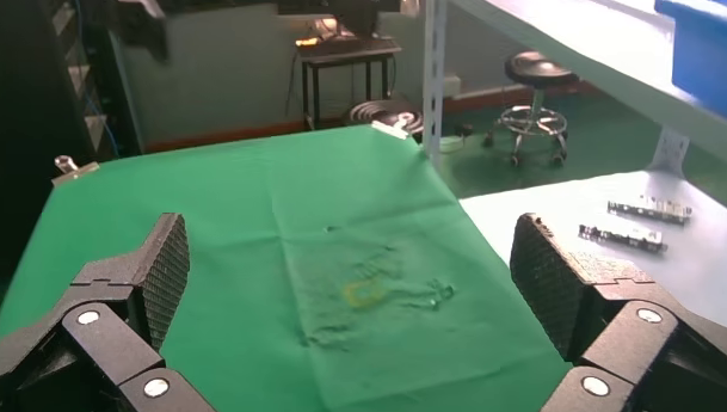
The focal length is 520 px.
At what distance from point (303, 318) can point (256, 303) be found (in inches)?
2.29

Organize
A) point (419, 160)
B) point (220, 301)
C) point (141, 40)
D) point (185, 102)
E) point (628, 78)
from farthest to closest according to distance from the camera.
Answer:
point (185, 102) > point (419, 160) > point (220, 301) > point (628, 78) > point (141, 40)

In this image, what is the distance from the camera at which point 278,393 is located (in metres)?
0.480

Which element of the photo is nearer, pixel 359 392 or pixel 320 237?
pixel 359 392

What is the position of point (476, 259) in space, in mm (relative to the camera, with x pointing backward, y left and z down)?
(-624, -131, 63)

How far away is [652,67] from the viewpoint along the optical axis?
0.416 metres

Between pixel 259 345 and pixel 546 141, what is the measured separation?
8.337ft

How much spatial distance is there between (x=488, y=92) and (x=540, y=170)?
2.639 ft

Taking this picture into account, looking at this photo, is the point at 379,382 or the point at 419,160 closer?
the point at 379,382

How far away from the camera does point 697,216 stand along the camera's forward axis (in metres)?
0.845

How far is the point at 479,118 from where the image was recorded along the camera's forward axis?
3.078 m

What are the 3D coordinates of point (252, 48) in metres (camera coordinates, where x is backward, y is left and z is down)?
(-2.699, 0.589, -0.832)

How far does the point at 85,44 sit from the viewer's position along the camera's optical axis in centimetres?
200.5

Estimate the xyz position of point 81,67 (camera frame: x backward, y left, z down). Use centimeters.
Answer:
(-190.9, 108.5, -53.3)

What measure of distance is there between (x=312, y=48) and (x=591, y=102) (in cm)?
176.2

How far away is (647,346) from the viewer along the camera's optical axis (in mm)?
94

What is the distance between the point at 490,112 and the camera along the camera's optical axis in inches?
124.49

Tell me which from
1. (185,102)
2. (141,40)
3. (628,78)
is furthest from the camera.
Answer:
(185,102)

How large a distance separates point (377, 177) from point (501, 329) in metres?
0.310

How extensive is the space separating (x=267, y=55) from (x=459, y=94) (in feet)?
3.796

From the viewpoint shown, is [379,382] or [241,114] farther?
[241,114]

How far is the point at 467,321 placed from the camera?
550mm

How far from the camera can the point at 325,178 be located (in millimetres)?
778
